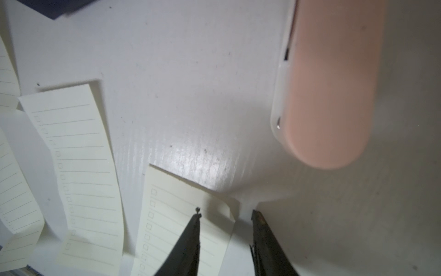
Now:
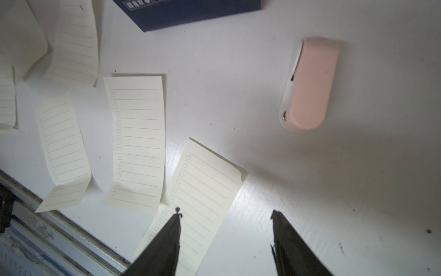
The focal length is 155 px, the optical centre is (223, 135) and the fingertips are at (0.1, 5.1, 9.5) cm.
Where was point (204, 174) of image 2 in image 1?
[178, 214]
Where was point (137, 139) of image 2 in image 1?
[82, 174]
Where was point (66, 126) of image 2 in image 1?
[4, 164]
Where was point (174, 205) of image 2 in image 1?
[152, 257]
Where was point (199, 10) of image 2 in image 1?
out of view
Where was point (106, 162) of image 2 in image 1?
[57, 205]
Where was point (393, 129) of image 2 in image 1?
out of view
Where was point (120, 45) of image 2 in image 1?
[34, 46]
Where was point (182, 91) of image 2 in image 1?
[125, 101]
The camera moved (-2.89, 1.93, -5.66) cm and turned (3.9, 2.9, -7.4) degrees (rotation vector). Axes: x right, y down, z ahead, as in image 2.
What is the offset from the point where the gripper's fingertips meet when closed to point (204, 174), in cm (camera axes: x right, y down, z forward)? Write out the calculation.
Same point in image 1: (178, 214)
Lens distortion: small
With the camera's turn undone = (178, 214) rotated by (-3.9, -2.9, 7.4) degrees = (156, 222)
Shift in x = 156 - 204 = -48 px
Pixels from centre = 156 - 223 = -67 px
Depth = (focal length * move right - pixels from centre * move ahead) / shift = (155 * (-2.89) - (-67) * (-5.66)) / (-48) = (-447.95 - 379.22) / (-48) = -827.17 / (-48) = 17.2 cm
Right of the camera ~ -2.2 cm
Down from the camera ~ 4.1 cm
From the fingertips = (right, down, depth) - fingertips = (-2.2, 4.1, 17.2) - (0.1, 5.1, 9.5) = (-2.3, -1.0, 7.7) cm
Would the fingertips close on that exact spot? no
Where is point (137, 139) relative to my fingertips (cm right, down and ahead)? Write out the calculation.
Same point in image 1: (82, 174)
Lens distortion: small
With the camera's turn undone = (82, 174) rotated by (-3.9, -2.9, 7.4) degrees = (60, 167)
Shift in x = 60 - 137 = -77 px
Pixels from centre = 60 - 223 = -163 px
Depth = (focal length * move right - pixels from centre * move ahead) / shift = (155 * (-2.89) - (-163) * (-5.66)) / (-77) = (-447.95 - 922.58) / (-77) = -1370.53 / (-77) = 17.8 cm
Right of the camera ~ -10.1 cm
Down from the camera ~ 0.5 cm
From the fingertips = (right, down, depth) - fingertips = (-10.1, 0.5, 17.8) - (0.1, 5.1, 9.5) = (-10.2, -4.6, 8.3) cm
Would the fingertips close on that exact spot? no
